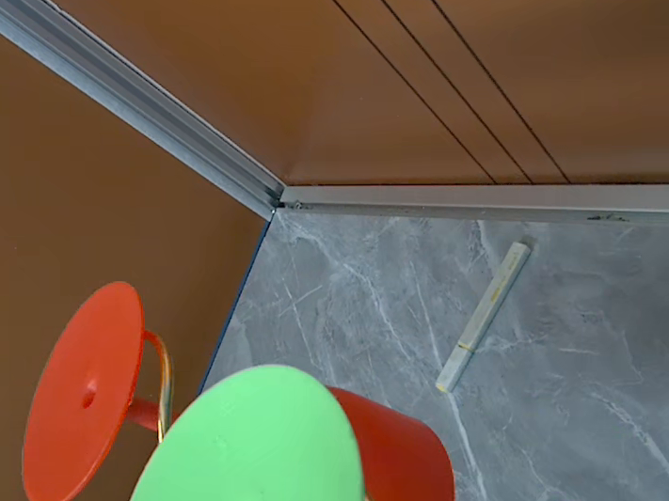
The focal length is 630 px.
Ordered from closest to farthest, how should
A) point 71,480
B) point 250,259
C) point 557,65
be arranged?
point 71,480 → point 557,65 → point 250,259

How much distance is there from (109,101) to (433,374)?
0.456 m

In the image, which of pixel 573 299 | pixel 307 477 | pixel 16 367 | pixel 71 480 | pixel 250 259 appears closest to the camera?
pixel 307 477

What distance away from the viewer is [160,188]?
76.7cm

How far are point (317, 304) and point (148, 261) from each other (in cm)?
22.9

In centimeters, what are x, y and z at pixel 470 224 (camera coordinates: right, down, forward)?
(12.1, -2.0, 58.8)

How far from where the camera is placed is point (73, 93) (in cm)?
69.1

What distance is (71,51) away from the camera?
2.183 feet

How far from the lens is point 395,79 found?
532 millimetres

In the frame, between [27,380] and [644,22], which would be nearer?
[644,22]

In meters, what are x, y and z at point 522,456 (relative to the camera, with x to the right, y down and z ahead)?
(0.134, 0.141, 0.461)

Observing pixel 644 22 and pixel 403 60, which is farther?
pixel 403 60

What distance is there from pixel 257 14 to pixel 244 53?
66 millimetres

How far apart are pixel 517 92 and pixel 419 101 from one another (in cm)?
8.7

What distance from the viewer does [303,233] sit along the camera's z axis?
0.746m

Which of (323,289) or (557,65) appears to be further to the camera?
(323,289)

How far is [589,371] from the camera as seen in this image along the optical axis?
459 mm

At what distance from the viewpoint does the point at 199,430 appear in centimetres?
16.0

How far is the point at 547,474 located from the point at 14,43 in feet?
2.048

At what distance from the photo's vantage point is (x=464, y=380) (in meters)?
0.521

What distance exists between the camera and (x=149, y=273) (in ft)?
2.495

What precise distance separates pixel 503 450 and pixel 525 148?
0.768ft

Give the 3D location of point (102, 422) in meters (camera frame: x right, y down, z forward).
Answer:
(-0.075, 0.052, 0.194)
